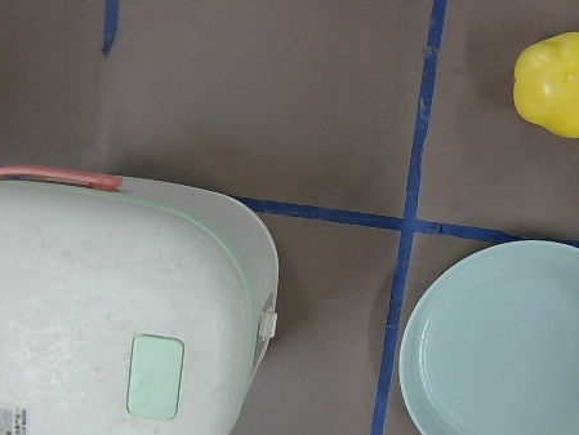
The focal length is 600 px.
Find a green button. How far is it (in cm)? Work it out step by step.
Location: (155, 355)
Edge pixels: (130, 374), (180, 379)
Apparent size = sqrt((180 - 130)^2 + (379 - 374)^2) = 50 px
Real size ≈ 2.6 cm
Depth = focal length * real size / apparent size = 600 * 2.6 / 50 = 31.2 cm
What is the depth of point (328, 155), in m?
0.47
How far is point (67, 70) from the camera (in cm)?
45.9
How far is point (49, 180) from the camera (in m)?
0.34
